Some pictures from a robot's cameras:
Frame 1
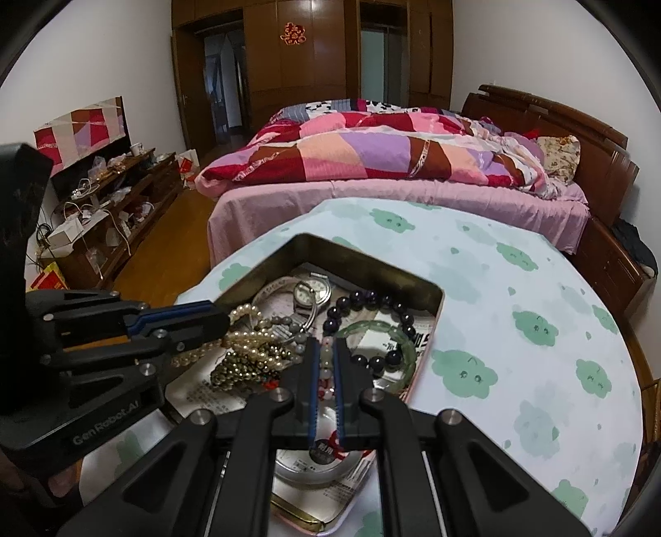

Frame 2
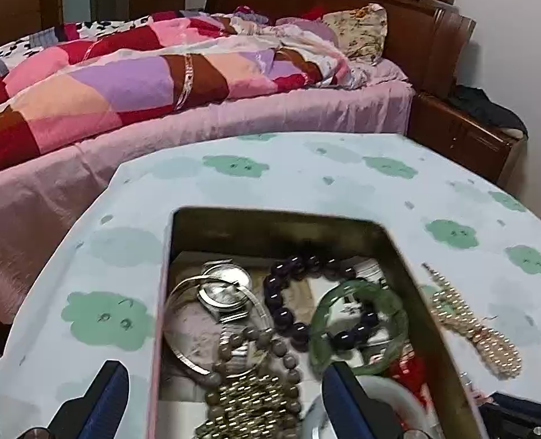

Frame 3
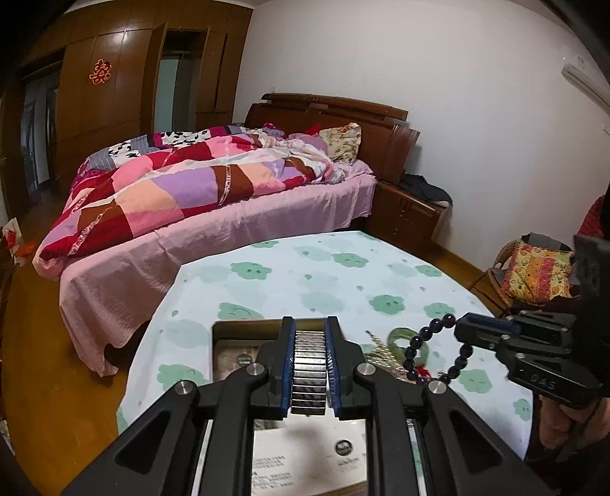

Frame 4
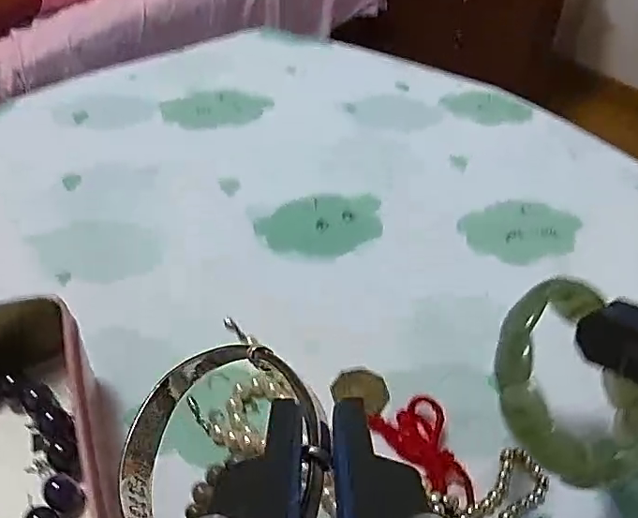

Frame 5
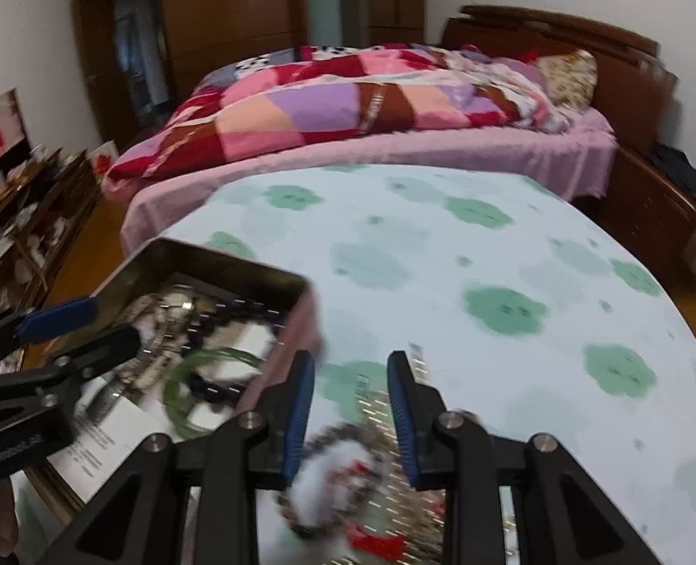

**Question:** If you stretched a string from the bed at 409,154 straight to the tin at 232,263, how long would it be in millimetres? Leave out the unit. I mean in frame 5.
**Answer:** 755

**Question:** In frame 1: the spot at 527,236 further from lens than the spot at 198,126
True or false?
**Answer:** False.

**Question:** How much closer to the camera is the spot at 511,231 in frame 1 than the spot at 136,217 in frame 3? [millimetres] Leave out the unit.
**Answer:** 300

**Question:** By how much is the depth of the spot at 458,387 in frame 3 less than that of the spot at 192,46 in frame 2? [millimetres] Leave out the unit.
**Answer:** 829

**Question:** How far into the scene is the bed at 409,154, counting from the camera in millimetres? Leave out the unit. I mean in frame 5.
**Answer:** 831

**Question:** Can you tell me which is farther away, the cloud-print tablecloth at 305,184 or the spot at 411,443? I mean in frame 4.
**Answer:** cloud-print tablecloth at 305,184

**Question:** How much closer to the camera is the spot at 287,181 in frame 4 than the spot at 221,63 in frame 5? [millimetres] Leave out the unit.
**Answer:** 2037

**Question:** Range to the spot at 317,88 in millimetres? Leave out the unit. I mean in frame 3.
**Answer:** 1961

